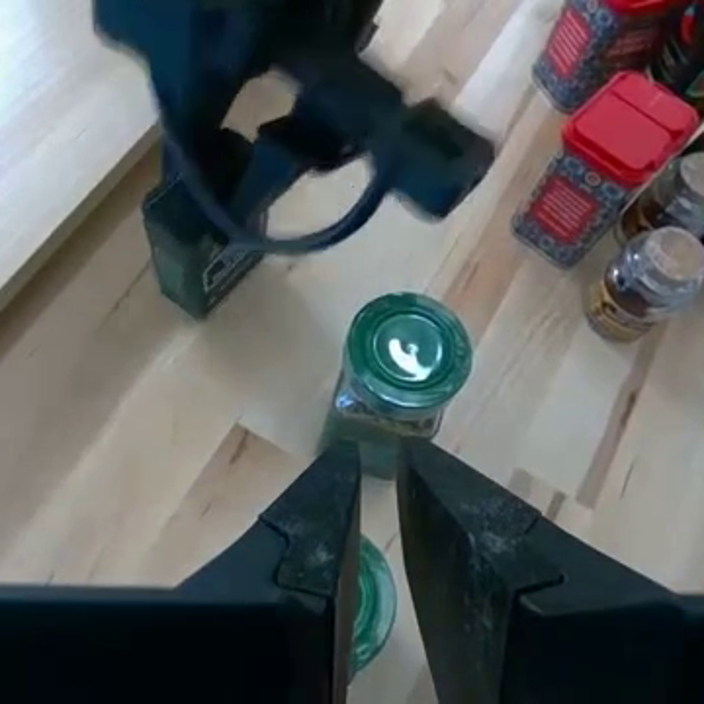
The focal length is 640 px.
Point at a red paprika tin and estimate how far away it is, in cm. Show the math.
Location: (626, 133)
Edges: (562, 135), (629, 195)
Size in pixels = sqrt((629 - 562)**2 + (195 - 135)**2) = 90 px
Real size ~ 4.3 cm
Depth = focal length * real size / size in pixels = 640 * 4.3 / 90 = 30.6 cm
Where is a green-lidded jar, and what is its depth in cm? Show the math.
Location: (409, 349)
Edges: (345, 354), (443, 411)
Size in pixels = sqrt((443 - 345)**2 + (411 - 354)**2) = 113 px
Real size ~ 3.9 cm
Depth = focal length * real size / size in pixels = 640 * 3.9 / 113 = 22.1 cm
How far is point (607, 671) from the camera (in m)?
0.043
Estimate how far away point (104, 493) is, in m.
0.300
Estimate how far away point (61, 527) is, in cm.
29.3
